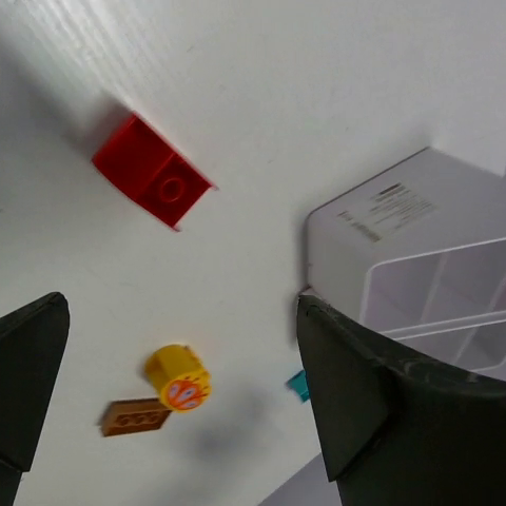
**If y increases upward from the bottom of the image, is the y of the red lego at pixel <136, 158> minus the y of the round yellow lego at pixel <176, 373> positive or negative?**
Positive

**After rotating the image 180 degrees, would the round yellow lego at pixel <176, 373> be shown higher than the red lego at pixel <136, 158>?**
Yes

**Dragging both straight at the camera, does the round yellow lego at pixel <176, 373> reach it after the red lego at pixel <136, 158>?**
Yes

